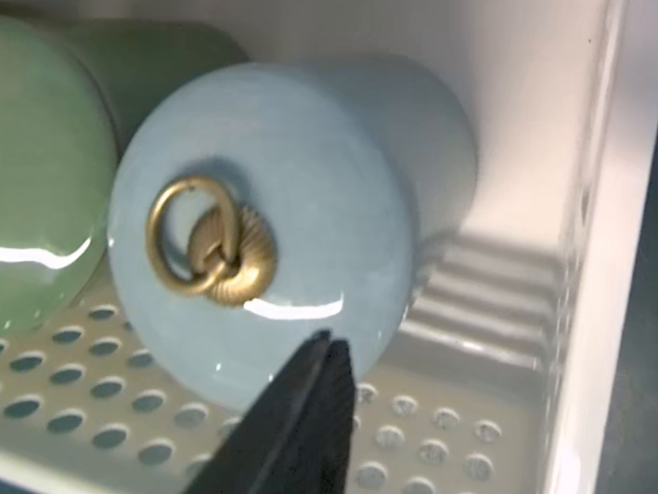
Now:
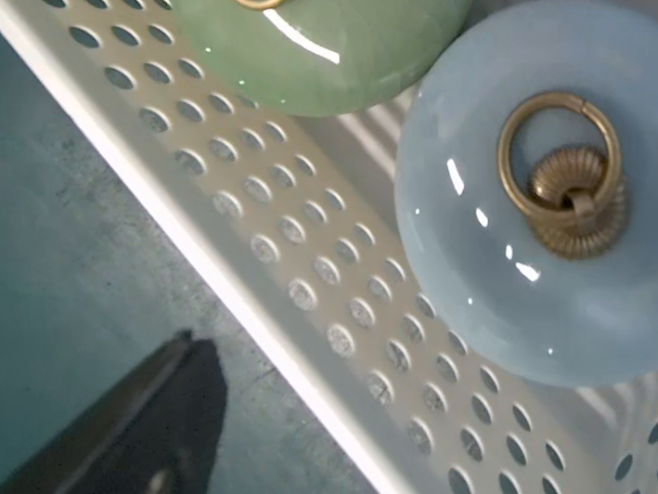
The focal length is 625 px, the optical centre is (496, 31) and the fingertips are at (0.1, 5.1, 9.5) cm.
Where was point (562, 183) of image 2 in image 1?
[208, 250]
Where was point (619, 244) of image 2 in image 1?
[281, 264]
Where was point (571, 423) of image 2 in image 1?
[510, 393]
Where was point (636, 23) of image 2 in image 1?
[220, 84]
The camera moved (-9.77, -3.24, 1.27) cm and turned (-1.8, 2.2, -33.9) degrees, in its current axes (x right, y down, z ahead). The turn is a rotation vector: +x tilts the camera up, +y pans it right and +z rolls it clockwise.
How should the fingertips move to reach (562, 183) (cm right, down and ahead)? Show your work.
Same point in image 1: (208, 250)
Lens distortion: small
Without the rotation = (208, 250) rotated by (1.8, -2.2, 33.9) degrees = (112, 27)
Shift in x = 112 - 562 = -450 px
Pixels from centre = 112 - 496 = -384 px
Depth = (focal length · move right - pixels from centre · move ahead) / shift = (625 · (-9.77) - (-384) · 1.27) / (-450) = (-6106.25 - (-487.68)) / (-450) = -5618.57 / (-450) = 12.5 cm
Right of the camera ≈ 1.3 cm
Down from the camera ≈ 2.8 cm
Offset = (right, down, depth) - fingertips = (1.3, 2.8, 12.5) - (0.1, 5.1, 9.5) = (1.2, -2.3, 3.0) cm
Between the fingers? no
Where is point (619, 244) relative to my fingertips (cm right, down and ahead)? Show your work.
Same point in image 1: (281, 264)
Lens distortion: small
Without the rotation = (281, 264) rotated by (1.8, -2.2, 33.9) degrees = (167, 80)
Shift in x = 167 - 619 = -452 px
Pixels from centre = 167 - 496 = -329 px
Depth = (focal length · move right - pixels from centre · move ahead) / shift = (625 · (-9.77) - (-329) · 1.27) / (-452) = (-6106.25 - (-417.83)) / (-452) = -5688.42 / (-452) = 12.6 cm
Right of the camera ≈ 2.5 cm
Down from the camera ≈ 4.0 cm
Offset = (right, down, depth) - fingertips = (2.5, 4.0, 12.6) - (0.1, 5.1, 9.5) = (2.4, -1.1, 3.1) cm
Between the fingers? no
